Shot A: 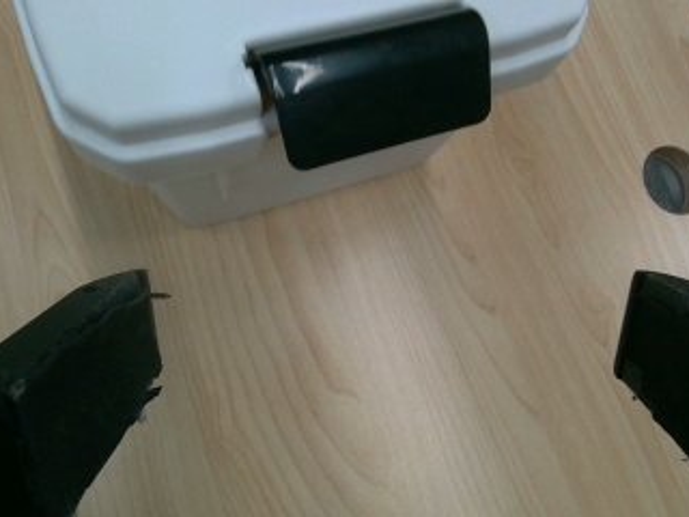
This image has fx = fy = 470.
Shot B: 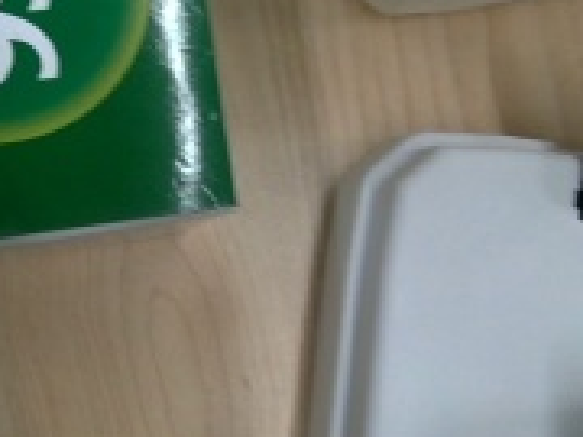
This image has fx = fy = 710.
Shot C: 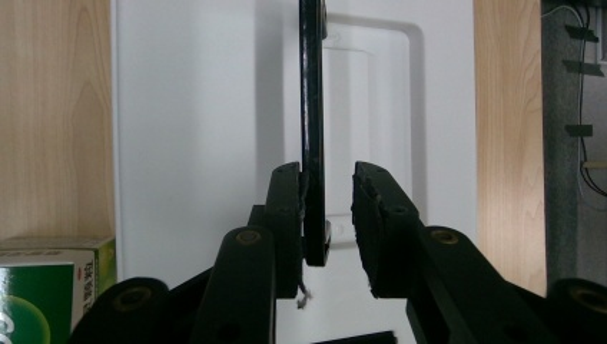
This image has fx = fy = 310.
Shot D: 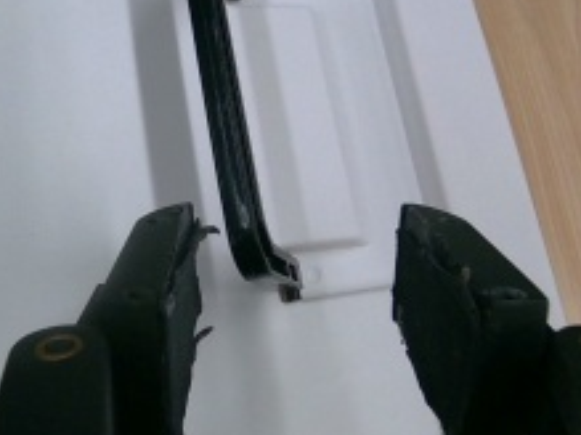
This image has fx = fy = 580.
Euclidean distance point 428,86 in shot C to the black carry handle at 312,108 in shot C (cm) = 9.2
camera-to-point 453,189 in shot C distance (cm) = 16.5
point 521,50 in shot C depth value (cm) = 35.8
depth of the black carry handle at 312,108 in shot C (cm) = 9.9
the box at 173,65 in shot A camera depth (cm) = 12.5
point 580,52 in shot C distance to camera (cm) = 124.2
